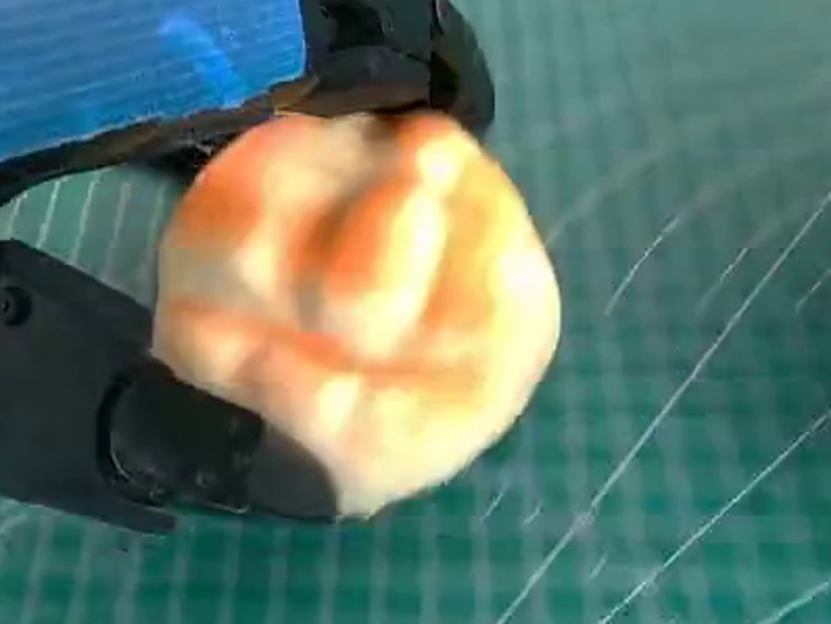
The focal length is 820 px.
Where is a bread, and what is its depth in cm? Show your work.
Position in the image: (362, 293)
Edge pixels: (214, 161), (515, 419)
Size in the image = √((515 - 214)² + (419 - 161)²) = 396 px
True size ≈ 6.8 cm
Depth = focal length · true size / size in the image = 820 · 6.8 / 396 = 14.1 cm
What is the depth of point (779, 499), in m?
0.157
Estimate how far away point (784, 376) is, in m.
0.170
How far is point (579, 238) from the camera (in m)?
0.194
